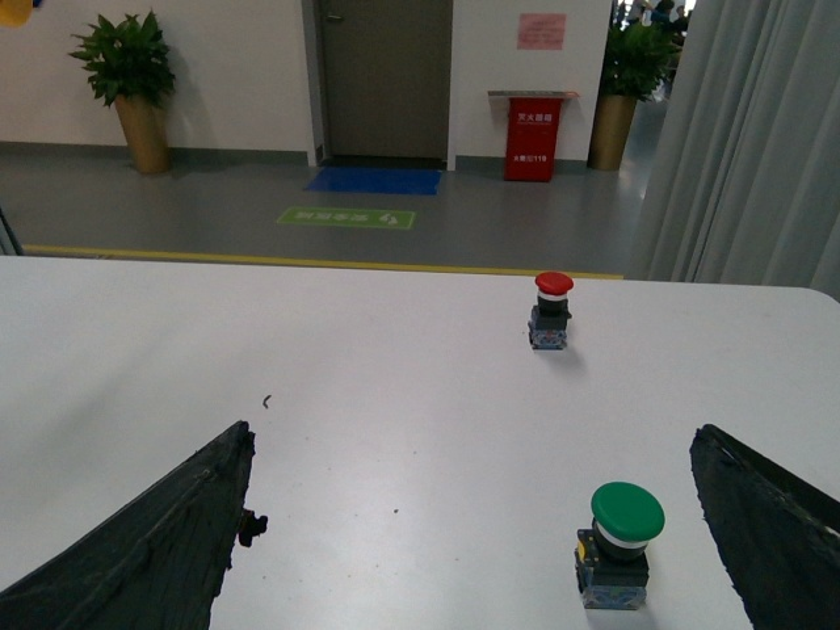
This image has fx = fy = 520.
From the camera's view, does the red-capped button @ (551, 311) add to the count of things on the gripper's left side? no
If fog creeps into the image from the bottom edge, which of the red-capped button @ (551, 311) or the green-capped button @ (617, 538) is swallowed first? the green-capped button
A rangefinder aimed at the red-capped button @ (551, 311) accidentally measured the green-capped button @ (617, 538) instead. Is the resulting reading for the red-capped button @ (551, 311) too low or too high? too low
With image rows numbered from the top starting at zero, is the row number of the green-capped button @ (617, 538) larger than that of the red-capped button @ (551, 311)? yes
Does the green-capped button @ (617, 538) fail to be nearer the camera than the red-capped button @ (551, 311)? no
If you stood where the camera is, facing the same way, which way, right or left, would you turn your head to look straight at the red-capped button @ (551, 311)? right
